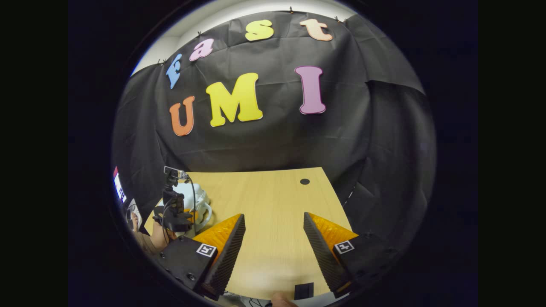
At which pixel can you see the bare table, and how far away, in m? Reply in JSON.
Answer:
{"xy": [264, 192], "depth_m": 0.674}

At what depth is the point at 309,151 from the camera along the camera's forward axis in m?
0.829

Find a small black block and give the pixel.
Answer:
(303, 291)

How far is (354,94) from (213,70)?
926mm

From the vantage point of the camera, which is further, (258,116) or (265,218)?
(258,116)

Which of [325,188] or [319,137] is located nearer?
[325,188]

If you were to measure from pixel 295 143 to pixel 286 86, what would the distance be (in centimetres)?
38.4

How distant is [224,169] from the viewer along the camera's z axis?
3.096 feet

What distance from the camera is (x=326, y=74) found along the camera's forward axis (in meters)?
0.623

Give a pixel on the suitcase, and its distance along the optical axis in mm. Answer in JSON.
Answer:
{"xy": [199, 196], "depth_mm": 533}

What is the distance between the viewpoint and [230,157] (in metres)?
0.892

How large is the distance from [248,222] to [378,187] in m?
0.907

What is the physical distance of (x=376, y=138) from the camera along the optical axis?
0.731 meters

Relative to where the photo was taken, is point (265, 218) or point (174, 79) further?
point (174, 79)

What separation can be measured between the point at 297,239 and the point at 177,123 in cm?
117.0

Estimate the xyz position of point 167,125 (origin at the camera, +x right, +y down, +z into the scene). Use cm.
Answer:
(-92.5, -30.2, 87.1)

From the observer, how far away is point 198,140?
0.883m

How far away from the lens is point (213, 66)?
628 mm

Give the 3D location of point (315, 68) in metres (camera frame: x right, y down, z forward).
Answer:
(0.240, -0.585, 0.607)

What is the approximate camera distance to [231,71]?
645 millimetres
